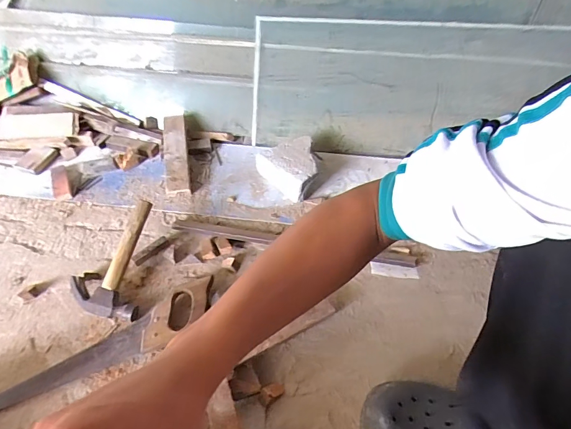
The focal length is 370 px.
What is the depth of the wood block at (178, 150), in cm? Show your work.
Edge pixels: (172, 115), (177, 193)
True span ≈ 18.0 cm
Apparent span = √((177 - 172)² + (193 - 115)²) = 78 px
Distance from the camera = focal length × true span / apparent span = 370 × 18.0 / 78 = 85.4 cm
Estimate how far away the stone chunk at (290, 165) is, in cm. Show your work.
Edge pixels: (295, 138), (294, 202)
True span ≈ 14.5 cm
Apparent span = √((295 - 294)² + (202 - 138)²) = 64 px
Distance from the camera = focal length × true span / apparent span = 370 × 14.5 / 64 = 83.8 cm
